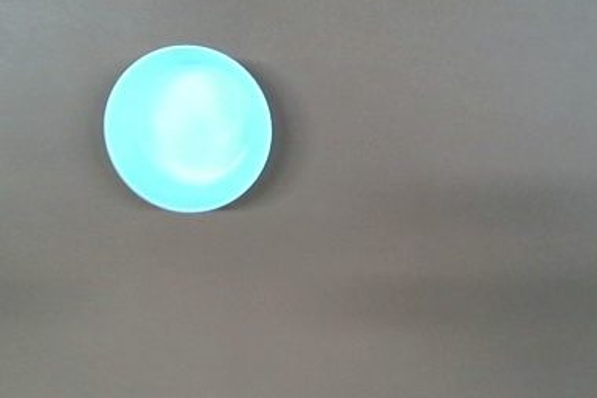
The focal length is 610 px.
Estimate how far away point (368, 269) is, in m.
0.505
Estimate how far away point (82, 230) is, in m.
0.496
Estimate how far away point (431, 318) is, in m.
0.516
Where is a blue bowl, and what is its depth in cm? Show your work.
Position in the image: (186, 115)
Edges: (104, 128), (271, 128)
Size in the image = 271 − 104 = 167 px
Physical size ≈ 12.1 cm
Depth = focal length × physical size / size in the image = 610 × 12.1 / 167 = 44.2 cm
